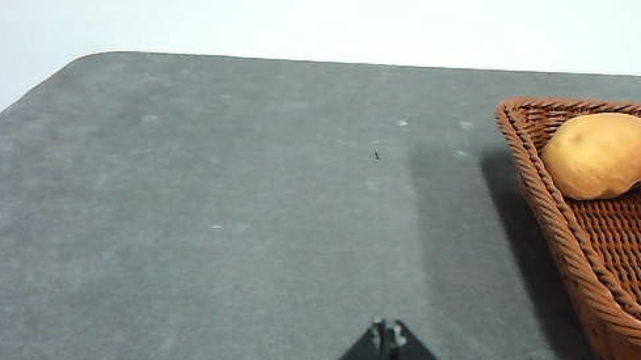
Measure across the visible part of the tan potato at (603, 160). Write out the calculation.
True size ~ 6.2 cm
Opposite edges: (600, 113), (606, 198)
Size in pixels = sqrt((606 - 600)**2 + (198 - 113)**2) = 85 px
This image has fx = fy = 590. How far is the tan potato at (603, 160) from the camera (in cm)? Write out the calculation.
Depth = focal length * true size / size in pixels = 590 * 6.2 / 85 = 43.0 cm
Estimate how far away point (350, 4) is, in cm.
71.0
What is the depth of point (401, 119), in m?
0.59
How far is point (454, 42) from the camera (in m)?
0.74
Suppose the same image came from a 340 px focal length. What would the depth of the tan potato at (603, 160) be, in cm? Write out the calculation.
Depth = focal length * true size / size in pixels = 340 * 6.2 / 85 = 24.8 cm
